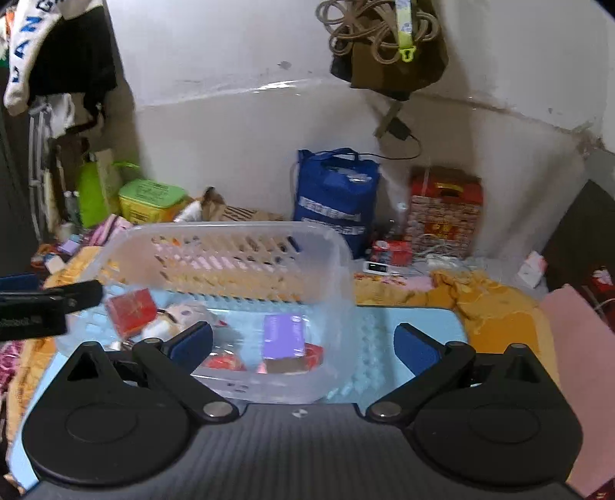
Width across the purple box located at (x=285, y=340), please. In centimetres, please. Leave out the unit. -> 3.6
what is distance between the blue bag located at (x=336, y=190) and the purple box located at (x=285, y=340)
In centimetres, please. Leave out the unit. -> 62.3
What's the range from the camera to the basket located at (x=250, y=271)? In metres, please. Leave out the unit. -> 0.343
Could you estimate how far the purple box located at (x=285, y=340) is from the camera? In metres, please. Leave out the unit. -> 0.250
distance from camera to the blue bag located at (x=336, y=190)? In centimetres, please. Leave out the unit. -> 80.2
